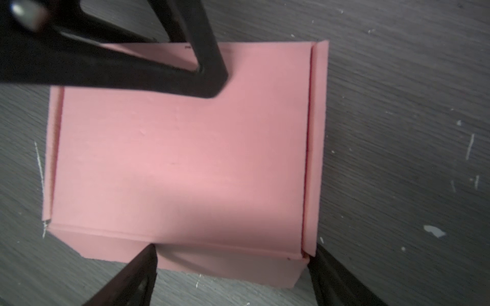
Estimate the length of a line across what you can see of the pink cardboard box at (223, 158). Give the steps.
Real size: about 14.0 cm
Edge pixels: (46, 148), (322, 165)
Size in the image = sqrt((322 - 46)^2 + (165 - 148)^2) = 277 px
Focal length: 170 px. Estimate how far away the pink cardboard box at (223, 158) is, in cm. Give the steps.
Depth = focal length * real size / size in the image = 170 * 14.0 / 277 = 8.6 cm
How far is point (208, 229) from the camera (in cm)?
8.0
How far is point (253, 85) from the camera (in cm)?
8.4
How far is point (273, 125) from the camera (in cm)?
8.1
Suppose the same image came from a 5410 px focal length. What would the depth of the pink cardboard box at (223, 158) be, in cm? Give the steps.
Depth = focal length * real size / size in the image = 5410 * 14.0 / 277 = 273.4 cm
